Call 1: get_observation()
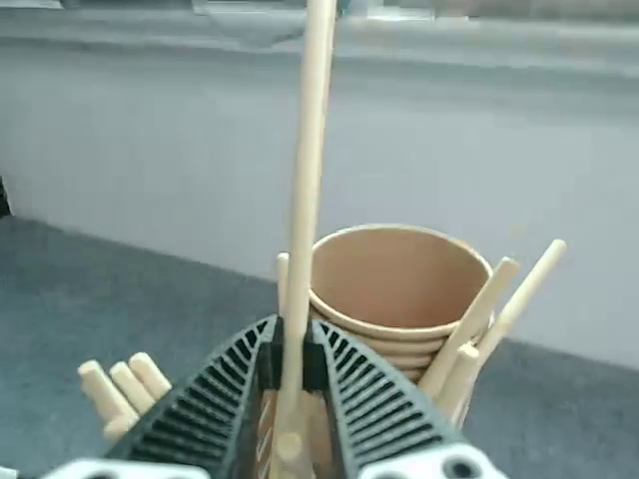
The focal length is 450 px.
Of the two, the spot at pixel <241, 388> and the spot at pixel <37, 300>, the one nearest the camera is the spot at pixel <241, 388>.
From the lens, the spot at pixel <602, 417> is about 0.371 meters away.
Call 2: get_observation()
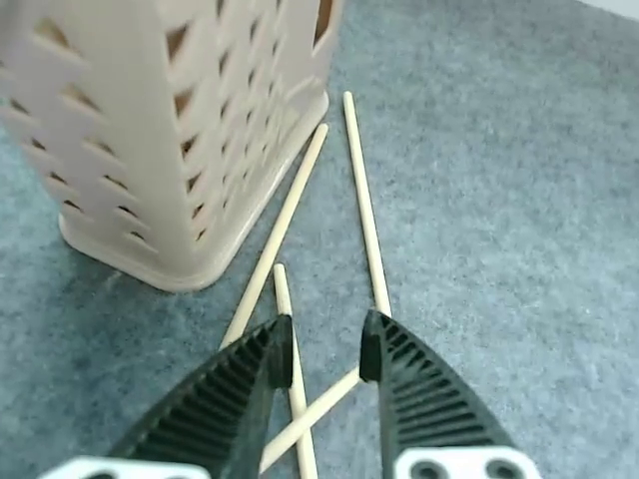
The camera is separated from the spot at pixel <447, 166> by 0.268 meters.
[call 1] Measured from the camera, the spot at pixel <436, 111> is 0.391 meters away.
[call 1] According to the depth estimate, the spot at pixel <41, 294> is 0.464 meters from the camera.
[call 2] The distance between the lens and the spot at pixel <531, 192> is 0.267 meters.
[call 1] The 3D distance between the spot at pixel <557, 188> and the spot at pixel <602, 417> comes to 0.193 meters.
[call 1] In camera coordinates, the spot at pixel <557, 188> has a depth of 0.374 meters.
